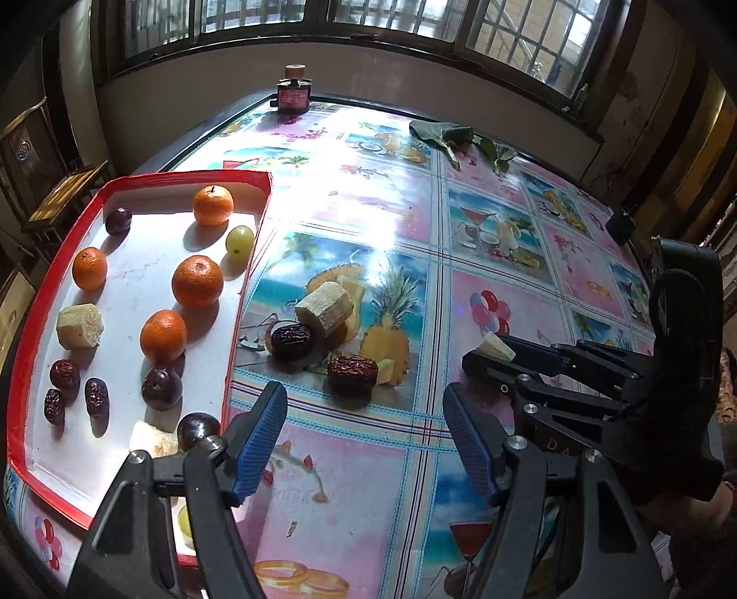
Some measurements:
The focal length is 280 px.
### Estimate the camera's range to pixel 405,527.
0.128 metres or so.

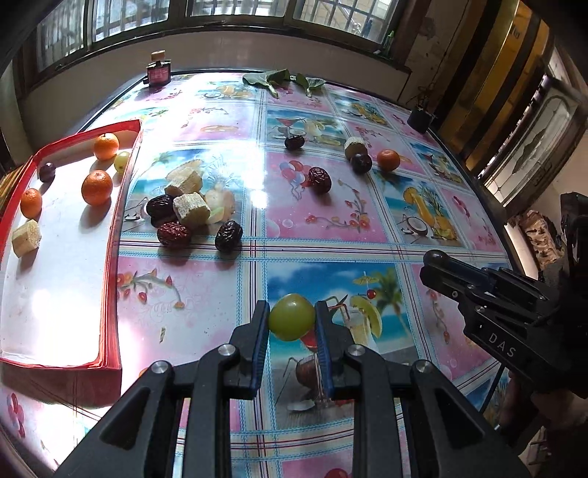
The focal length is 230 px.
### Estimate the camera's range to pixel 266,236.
0.194 metres or so.

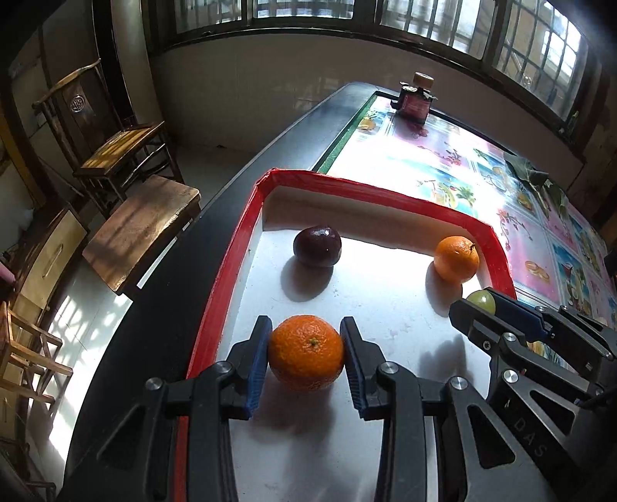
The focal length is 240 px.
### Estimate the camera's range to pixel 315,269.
0.158 metres or so.

